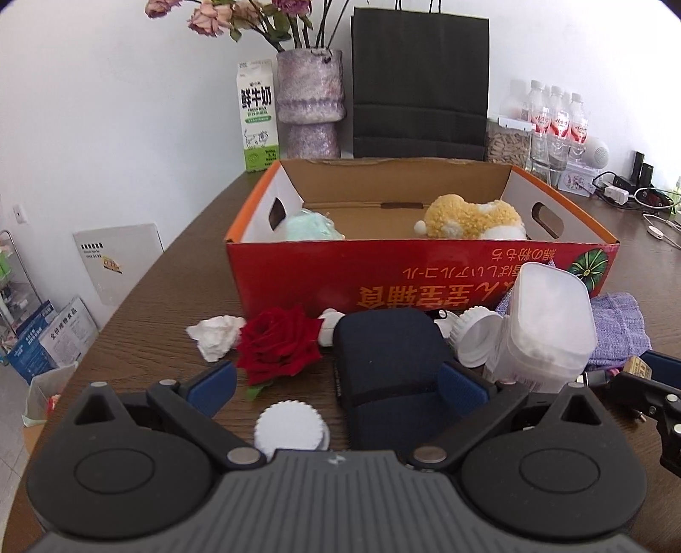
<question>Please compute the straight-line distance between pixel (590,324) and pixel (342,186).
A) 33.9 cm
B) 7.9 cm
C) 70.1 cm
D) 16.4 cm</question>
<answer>A) 33.9 cm</answer>
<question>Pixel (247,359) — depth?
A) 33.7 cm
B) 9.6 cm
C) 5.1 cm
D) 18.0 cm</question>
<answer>D) 18.0 cm</answer>
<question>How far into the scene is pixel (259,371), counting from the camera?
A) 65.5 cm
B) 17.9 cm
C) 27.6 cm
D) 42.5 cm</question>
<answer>B) 17.9 cm</answer>
